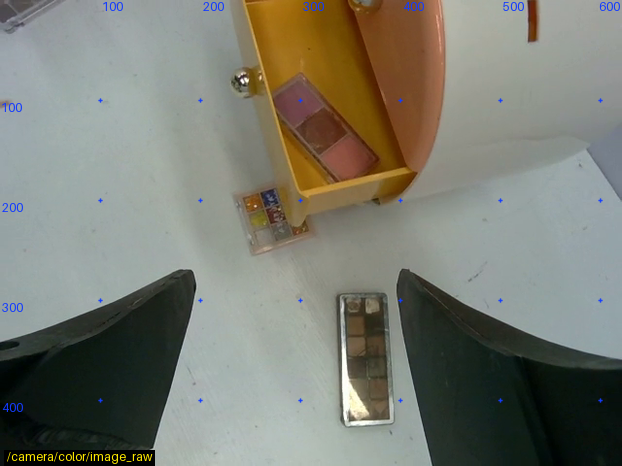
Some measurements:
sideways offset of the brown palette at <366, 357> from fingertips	right: 0.06 meters
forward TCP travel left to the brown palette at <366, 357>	0.07 meters
